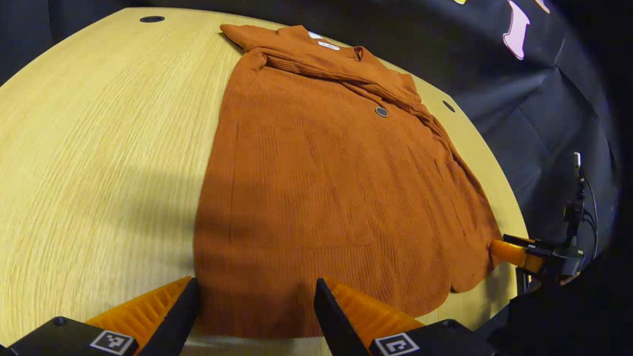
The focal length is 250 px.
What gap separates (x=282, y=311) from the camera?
137mm

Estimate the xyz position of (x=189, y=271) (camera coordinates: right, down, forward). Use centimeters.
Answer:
(-7.8, 6.8, 12.9)

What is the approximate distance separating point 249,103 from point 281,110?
3.5 cm

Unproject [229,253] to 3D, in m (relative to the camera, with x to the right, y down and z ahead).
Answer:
(-0.055, 0.056, 0.145)

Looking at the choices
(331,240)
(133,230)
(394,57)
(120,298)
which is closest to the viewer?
(120,298)

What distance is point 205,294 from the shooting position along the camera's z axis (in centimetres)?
12.3

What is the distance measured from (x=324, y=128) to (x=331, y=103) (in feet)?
0.212

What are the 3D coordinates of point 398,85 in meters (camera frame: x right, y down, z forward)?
(0.174, -0.208, 0.446)

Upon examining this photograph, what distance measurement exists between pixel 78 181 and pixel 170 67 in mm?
208

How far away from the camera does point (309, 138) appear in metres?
0.243

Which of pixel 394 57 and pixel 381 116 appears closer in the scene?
pixel 381 116

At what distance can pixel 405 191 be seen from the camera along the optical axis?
0.259m

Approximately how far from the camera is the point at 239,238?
15.4 centimetres

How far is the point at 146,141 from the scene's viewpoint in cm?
16.7

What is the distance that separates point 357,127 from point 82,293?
32.2 cm

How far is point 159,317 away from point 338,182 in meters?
0.184

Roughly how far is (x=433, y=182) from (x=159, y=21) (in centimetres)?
59.0

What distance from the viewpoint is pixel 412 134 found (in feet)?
1.156

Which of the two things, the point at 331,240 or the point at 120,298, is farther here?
the point at 331,240

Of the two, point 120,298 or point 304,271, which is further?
point 304,271

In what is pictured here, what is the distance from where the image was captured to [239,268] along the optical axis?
14.2 cm

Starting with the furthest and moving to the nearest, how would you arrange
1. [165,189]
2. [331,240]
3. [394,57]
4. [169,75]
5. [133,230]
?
[394,57] → [169,75] → [331,240] → [165,189] → [133,230]

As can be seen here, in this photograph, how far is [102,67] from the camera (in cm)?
19.6
